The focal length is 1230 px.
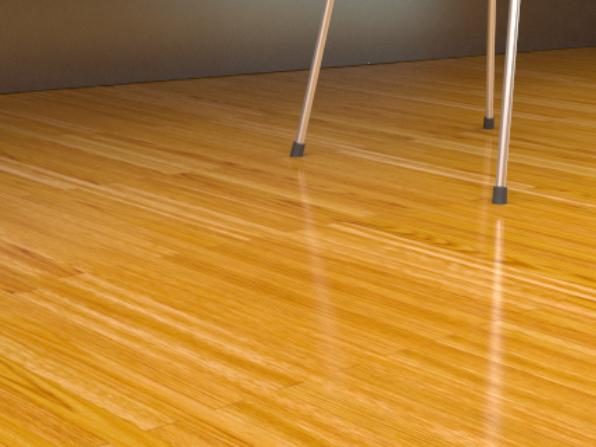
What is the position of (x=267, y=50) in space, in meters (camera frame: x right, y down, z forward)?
(-0.06, -0.36, 2.59)

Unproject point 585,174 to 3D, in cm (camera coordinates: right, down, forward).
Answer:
(38, -6, 160)

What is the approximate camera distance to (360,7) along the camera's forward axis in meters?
2.74

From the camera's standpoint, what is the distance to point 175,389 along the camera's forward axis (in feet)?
2.78

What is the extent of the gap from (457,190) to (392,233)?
237 mm

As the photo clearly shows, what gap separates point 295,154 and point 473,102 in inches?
26.0

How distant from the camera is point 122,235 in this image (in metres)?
1.25

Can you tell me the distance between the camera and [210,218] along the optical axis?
1.33m

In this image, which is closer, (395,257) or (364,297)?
(364,297)

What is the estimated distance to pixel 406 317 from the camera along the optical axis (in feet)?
3.30

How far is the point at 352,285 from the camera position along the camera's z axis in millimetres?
1094

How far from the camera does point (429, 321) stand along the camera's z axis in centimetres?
100

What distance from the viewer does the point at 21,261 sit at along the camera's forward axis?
3.79 ft

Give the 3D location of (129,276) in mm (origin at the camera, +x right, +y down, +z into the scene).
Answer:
(-149, 47, 1110)

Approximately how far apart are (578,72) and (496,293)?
1.77 meters

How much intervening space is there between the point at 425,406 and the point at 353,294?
25 cm

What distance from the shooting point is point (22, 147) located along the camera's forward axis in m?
1.71

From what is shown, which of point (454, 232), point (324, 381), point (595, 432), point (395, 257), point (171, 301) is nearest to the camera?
point (595, 432)

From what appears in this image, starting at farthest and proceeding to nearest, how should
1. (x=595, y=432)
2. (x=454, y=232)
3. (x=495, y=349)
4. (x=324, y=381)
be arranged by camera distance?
(x=454, y=232), (x=495, y=349), (x=324, y=381), (x=595, y=432)

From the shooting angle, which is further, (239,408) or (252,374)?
(252,374)

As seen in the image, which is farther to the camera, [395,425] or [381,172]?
[381,172]

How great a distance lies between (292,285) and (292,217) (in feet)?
0.84

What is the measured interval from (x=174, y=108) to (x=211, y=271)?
0.99 m
